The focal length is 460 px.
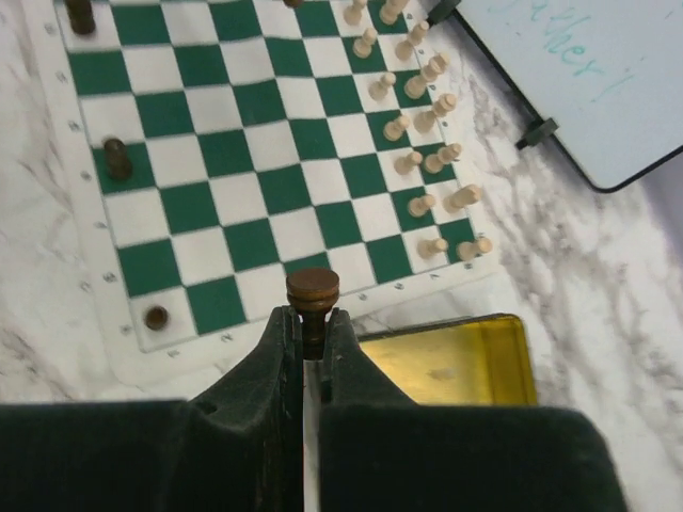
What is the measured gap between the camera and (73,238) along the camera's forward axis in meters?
0.31

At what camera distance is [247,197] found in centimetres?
35.4

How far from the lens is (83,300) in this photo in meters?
0.30

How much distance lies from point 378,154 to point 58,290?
0.27 metres

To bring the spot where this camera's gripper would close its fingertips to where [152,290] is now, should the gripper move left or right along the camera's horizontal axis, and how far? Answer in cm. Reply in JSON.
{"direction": "left", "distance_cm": 12.4}

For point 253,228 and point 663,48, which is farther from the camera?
point 663,48

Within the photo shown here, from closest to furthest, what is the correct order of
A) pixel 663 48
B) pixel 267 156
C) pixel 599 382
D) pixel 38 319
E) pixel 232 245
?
1. pixel 38 319
2. pixel 232 245
3. pixel 267 156
4. pixel 663 48
5. pixel 599 382

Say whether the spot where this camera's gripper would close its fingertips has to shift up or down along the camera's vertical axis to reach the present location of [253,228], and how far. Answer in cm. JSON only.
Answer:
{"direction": "up", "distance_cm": 4.1}

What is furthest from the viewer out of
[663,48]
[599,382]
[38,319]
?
[599,382]

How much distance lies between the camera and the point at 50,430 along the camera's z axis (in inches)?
1.27

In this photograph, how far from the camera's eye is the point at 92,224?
12.27 inches

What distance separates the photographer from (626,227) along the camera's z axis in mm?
507

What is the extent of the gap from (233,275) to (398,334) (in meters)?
0.13

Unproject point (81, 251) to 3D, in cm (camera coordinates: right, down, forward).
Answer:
(-17.5, -0.3, 30.7)

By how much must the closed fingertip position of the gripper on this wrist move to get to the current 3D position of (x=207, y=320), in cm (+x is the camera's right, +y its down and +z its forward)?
(-8.8, 2.6, 17.9)

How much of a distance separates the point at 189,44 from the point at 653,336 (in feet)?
1.75

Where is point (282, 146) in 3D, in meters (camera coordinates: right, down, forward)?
(-0.048, -0.088, 0.373)

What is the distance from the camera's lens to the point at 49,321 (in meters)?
0.29

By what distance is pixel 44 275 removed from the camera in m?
0.30

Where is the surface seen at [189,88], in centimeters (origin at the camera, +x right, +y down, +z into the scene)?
(-11.7, -12.9, 35.4)

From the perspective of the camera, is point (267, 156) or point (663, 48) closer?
point (267, 156)

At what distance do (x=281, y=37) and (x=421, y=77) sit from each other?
0.13 metres

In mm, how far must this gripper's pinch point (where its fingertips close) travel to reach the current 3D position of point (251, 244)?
211

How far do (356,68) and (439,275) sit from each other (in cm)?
19.7

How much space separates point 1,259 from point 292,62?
0.859ft

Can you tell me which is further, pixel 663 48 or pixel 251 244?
pixel 663 48

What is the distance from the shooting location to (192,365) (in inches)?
12.58
